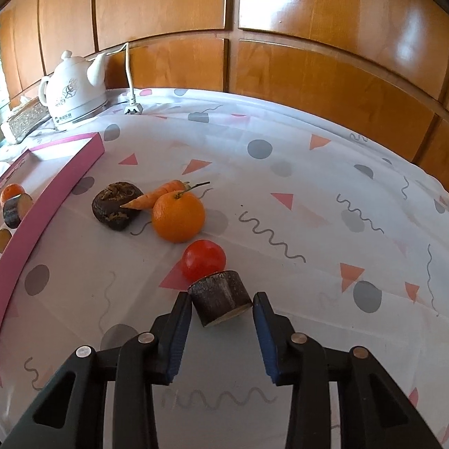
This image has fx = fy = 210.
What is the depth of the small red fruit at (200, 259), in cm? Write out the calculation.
True size ≈ 3.1 cm
Edge pixels: (180, 267), (223, 250)
Size in pixels = √((223 − 180)² + (267 − 250)²) = 46 px
Distance = focal length × true size ÷ size in pixels = 210 × 3.1 ÷ 46 = 14.2 cm
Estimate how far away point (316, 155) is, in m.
0.227
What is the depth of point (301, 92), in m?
0.277
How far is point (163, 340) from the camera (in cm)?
7.4
